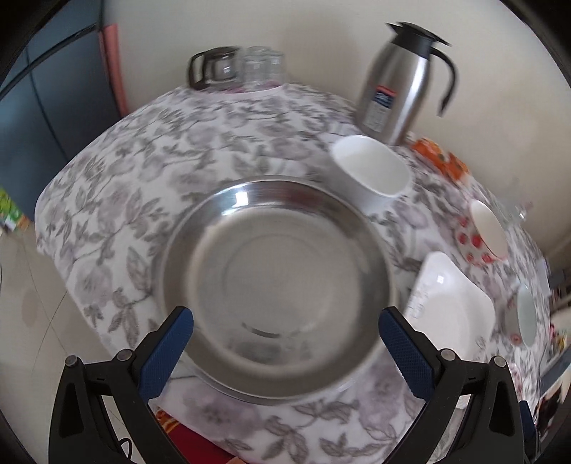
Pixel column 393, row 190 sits 27 centimeters from the camera.
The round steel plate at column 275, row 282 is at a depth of 22 centimeters.
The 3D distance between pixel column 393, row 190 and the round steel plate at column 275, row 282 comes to 20 centimeters.
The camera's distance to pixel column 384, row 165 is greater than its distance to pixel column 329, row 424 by 13 centimeters.
